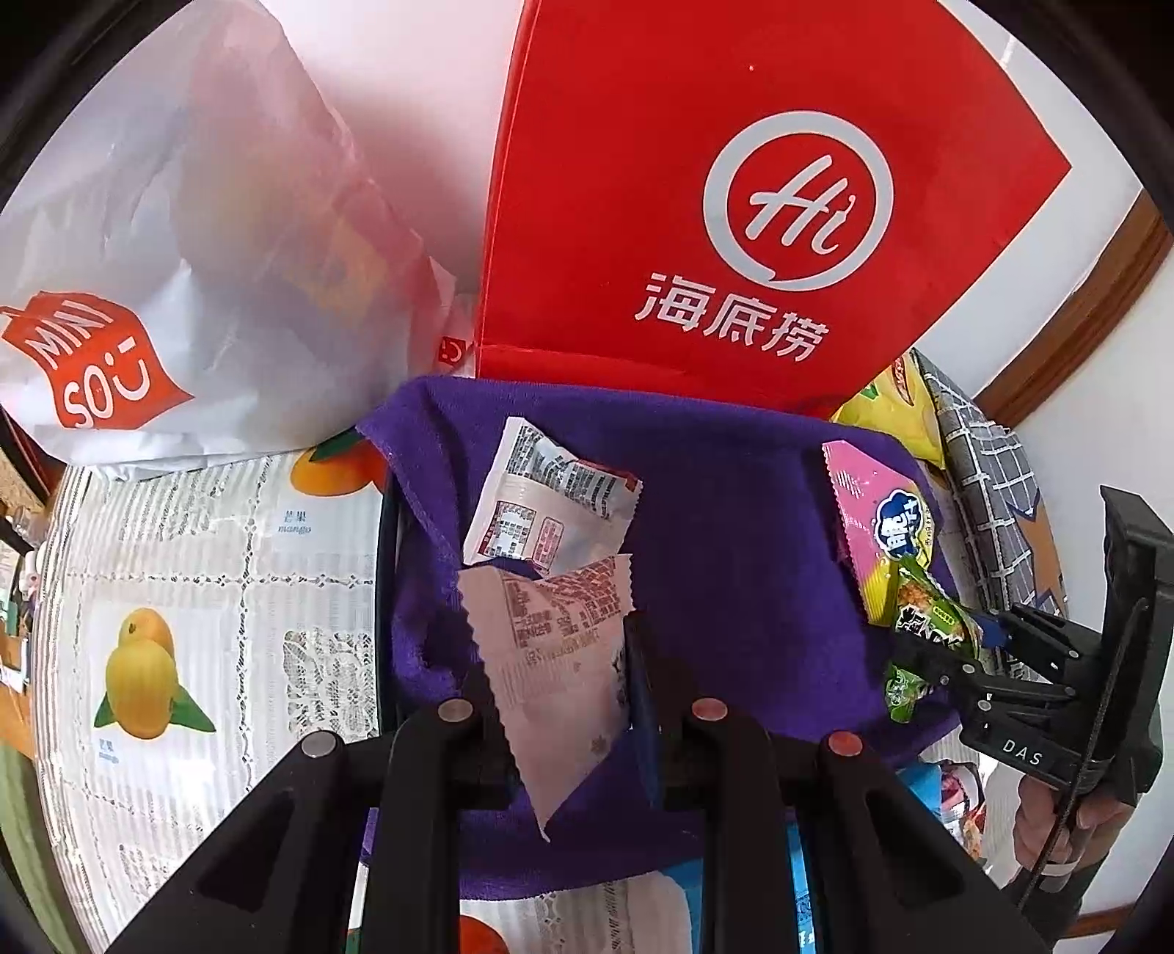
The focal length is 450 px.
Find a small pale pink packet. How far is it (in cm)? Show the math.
Location: (556, 511)
Endpoints: (482, 487), (623, 538)
Size in pixels = sqrt((623 - 482)^2 + (538 - 487)^2) = 150 px
Real size ≈ 6.6 cm
Depth = focal length * real size / size in pixels = 450 * 6.6 / 150 = 19.8 cm
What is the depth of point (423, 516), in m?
0.179
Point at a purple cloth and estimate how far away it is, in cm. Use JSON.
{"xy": [743, 591], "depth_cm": 21.9}
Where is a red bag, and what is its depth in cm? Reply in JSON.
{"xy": [743, 200], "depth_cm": 12.7}
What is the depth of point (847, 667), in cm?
21.2
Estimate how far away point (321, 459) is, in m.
0.196
